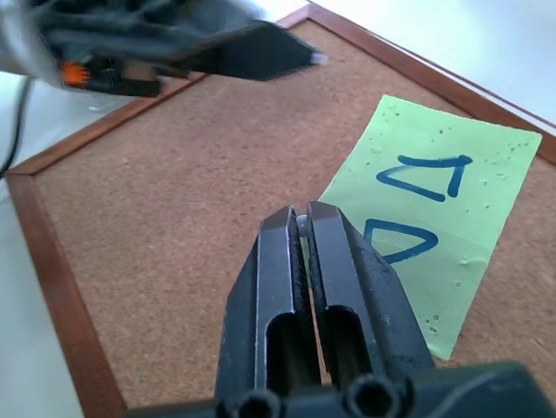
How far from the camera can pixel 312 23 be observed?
1.075ft

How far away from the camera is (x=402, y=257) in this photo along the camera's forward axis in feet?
0.65

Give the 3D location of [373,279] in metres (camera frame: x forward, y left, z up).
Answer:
(0.069, -0.018, -0.013)

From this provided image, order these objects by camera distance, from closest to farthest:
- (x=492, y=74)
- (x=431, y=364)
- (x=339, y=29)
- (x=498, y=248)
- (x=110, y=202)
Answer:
(x=431, y=364) < (x=498, y=248) < (x=110, y=202) < (x=492, y=74) < (x=339, y=29)

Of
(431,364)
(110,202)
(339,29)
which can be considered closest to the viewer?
(431,364)

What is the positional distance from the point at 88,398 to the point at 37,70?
0.15 metres

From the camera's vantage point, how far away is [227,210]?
229 mm

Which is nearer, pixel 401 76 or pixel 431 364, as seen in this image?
pixel 431 364

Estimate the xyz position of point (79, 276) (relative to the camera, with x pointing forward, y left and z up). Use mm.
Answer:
(218, 118, -40)

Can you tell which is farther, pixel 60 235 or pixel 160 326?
pixel 60 235

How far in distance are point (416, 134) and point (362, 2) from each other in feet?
0.59

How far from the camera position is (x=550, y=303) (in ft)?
0.58

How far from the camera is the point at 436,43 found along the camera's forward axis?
0.983 feet

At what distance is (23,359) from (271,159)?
0.19m

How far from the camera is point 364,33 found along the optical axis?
0.30 metres

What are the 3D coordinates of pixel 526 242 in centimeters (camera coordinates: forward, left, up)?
(19.4, -13.0, -1.8)

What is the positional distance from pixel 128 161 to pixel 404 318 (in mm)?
243

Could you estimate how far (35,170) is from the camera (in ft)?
0.87

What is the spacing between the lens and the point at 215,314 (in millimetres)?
195

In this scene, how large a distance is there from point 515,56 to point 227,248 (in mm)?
262

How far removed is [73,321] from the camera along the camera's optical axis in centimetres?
20.4

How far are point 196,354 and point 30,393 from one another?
9.3cm

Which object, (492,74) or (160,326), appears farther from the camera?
(492,74)
